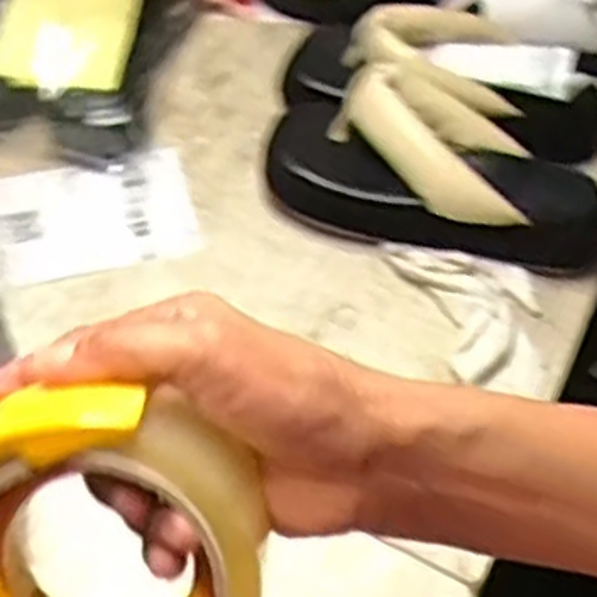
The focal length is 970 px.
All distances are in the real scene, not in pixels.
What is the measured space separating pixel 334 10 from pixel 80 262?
0.984 ft

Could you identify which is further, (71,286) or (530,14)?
(530,14)

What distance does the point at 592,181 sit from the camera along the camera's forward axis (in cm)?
69.6

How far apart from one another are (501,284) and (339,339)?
0.120 metres

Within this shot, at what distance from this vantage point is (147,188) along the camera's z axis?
0.722 meters

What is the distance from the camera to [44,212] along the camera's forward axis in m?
0.701

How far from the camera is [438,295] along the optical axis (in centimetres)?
67.1

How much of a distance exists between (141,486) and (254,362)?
1.84 inches

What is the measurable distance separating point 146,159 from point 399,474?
1.569ft

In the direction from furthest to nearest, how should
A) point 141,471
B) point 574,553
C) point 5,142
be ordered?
point 5,142, point 574,553, point 141,471

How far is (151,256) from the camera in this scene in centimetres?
70.1

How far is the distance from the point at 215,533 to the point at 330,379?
2.15 inches

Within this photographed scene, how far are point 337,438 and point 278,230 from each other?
1.405 feet

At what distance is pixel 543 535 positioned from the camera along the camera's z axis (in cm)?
32.1

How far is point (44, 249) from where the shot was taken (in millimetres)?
690

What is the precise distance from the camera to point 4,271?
678 millimetres

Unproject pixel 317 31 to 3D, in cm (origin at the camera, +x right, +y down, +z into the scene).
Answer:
(1.6, -22.7, 81.7)

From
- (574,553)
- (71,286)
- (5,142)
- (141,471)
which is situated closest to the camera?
(141,471)

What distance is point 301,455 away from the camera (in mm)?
296

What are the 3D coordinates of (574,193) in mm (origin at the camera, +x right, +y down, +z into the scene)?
(201, -76, 700)

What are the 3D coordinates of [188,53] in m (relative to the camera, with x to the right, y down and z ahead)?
(-0.090, -0.202, 0.796)

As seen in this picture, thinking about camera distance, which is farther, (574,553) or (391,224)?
(391,224)
